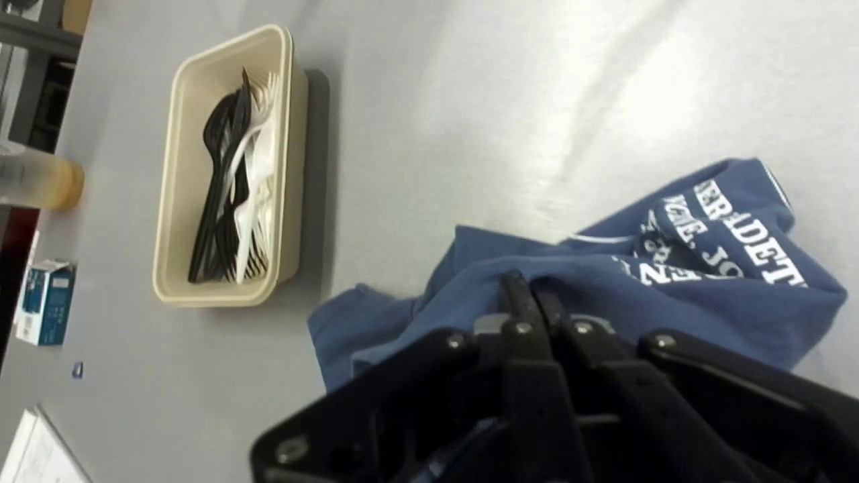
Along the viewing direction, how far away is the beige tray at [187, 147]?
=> 18 in
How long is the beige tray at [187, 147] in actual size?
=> 9 in
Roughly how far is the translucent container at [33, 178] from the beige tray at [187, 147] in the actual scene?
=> 11 in
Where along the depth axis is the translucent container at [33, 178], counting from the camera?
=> 23 in
